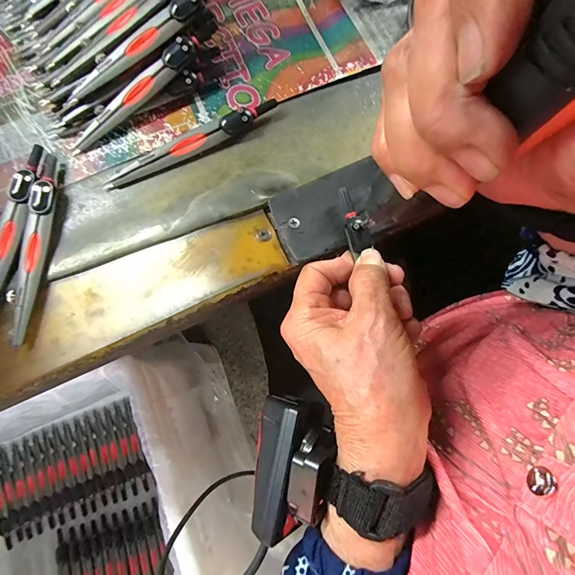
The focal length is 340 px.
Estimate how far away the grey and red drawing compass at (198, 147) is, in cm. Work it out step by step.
Edges: (103, 189), (277, 102)
Real size: about 13.5 cm
Size in the image = sqrt((277 - 103)^2 + (189 - 102)^2) = 195 px
Distance from the camera = focal length * real size / size in the image = 340 * 13.5 / 195 = 23.5 cm
